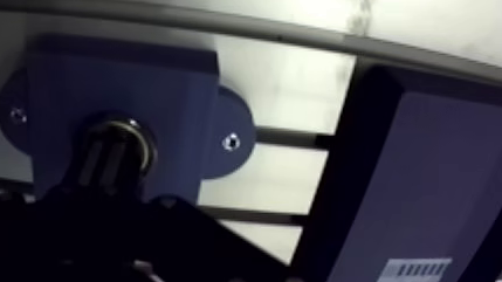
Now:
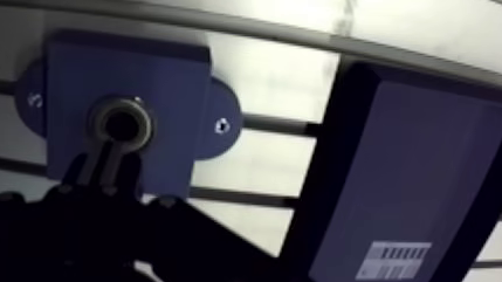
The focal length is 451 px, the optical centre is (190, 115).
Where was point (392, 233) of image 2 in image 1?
[410, 250]
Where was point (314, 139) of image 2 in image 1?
[325, 152]
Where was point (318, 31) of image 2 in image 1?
[333, 30]
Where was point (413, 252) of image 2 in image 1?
[432, 268]
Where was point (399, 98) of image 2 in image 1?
[423, 105]
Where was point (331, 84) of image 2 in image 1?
[346, 91]
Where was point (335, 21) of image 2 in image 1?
[350, 19]
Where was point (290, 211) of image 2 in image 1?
[299, 228]
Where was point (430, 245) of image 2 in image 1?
[449, 261]
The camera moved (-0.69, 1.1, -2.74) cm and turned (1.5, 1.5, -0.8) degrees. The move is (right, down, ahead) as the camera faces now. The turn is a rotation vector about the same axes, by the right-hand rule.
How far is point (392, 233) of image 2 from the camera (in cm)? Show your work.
Match in image 1: (410, 250)
Lens distortion: too large to triangulate
Depth by eye ≈ 26.7 cm
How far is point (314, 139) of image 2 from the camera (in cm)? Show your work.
Match in image 1: (325, 152)
Lens distortion: small
With the camera's turn undone = (325, 152) rotated by (-1.5, -1.5, 0.8) degrees = (312, 165)
Parallax in y = 165 - 139 = 26 px
Pixels from centre = 165 - 115 = 50 px
Depth = (focal length · move down - pixels from centre · move ahead) / parallax = (451 · 1.1 - 50 · (-2.74)) / 26 = (496.1 - (-137)) / 26 = 633.1 / 26 = 24.4 cm
